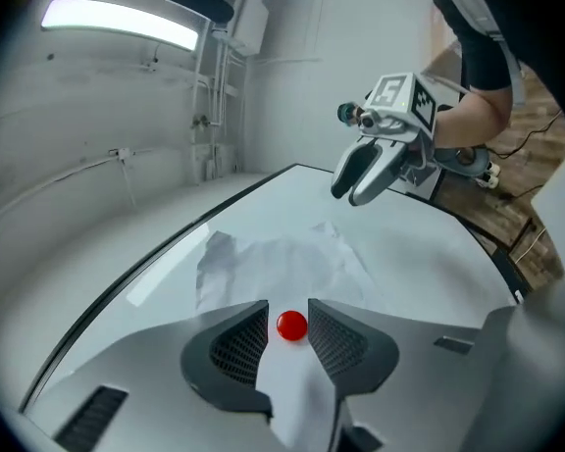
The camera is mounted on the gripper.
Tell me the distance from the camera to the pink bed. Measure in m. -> No pink bed visible
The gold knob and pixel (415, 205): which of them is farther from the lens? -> Gold knob not found
